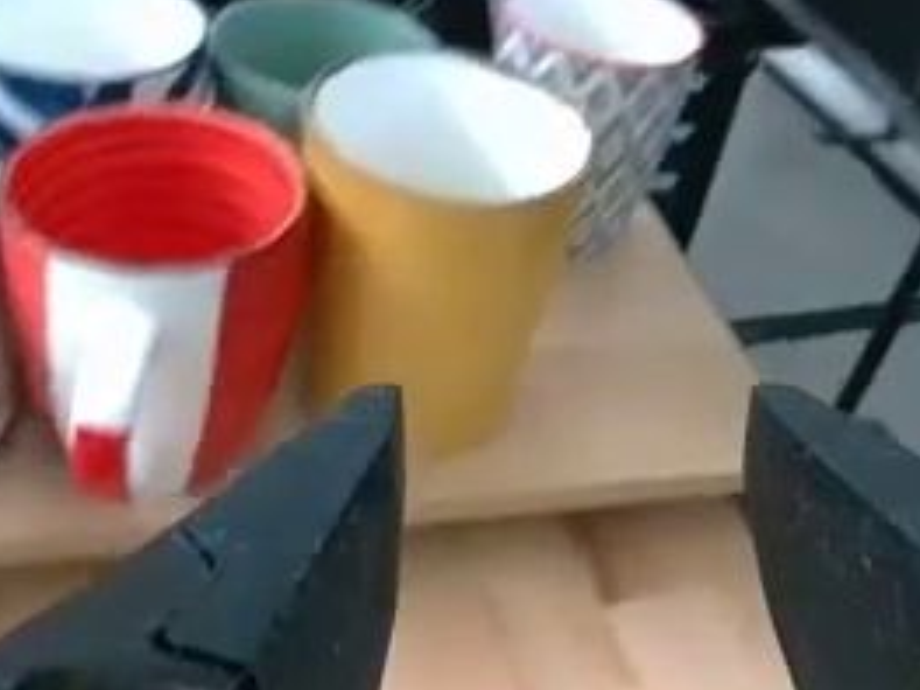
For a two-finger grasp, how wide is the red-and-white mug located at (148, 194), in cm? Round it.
8 cm.
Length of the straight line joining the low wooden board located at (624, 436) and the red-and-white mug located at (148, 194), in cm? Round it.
20 cm.
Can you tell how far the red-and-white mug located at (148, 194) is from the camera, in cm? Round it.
36 cm.
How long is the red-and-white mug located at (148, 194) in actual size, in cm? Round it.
12 cm.
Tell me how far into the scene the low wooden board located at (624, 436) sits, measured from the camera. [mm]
433 mm.
